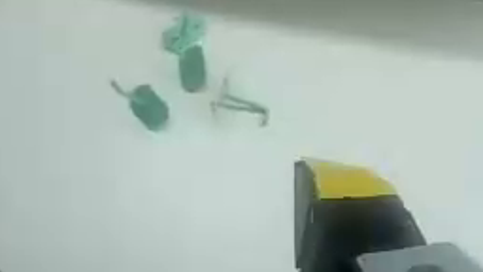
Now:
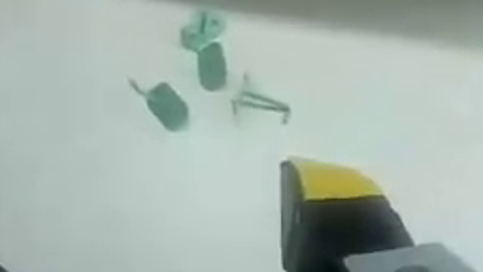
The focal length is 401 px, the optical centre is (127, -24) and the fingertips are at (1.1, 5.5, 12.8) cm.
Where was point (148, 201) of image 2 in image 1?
[129, 200]
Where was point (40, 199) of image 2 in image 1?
[24, 197]
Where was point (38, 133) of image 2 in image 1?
[22, 132]
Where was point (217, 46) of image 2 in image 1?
[198, 49]
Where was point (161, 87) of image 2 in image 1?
[142, 89]
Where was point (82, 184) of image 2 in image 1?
[65, 183]
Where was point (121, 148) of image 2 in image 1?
[103, 149]
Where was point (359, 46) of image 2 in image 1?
[338, 51]
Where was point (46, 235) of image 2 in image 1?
[30, 232]
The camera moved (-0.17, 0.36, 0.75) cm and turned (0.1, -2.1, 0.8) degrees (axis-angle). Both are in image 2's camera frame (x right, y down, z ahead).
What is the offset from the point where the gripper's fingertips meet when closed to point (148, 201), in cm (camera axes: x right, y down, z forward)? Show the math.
Same point in image 1: (129, 200)
Lens distortion: too large to triangulate
Estimated depth: about 25.2 cm
Right of the camera: about 1.5 cm
Down from the camera: about 16.0 cm
Offset = (right, down, depth) - fingertips = (1.5, 16.0, 25.2) - (1.1, 5.5, 12.8) = (0.4, 10.5, 12.4) cm
Would closing now pinch that exact spot? no
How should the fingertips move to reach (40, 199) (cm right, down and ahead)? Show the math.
Same point in image 1: (24, 197)
Lens distortion: too large to triangulate
Estimated depth: about 27.5 cm
Right of the camera: about -6.8 cm
Down from the camera: about 17.6 cm
Offset = (right, down, depth) - fingertips = (-6.8, 17.6, 27.5) - (1.1, 5.5, 12.8) = (-7.9, 12.1, 14.7) cm
Would closing now pinch that exact spot? no
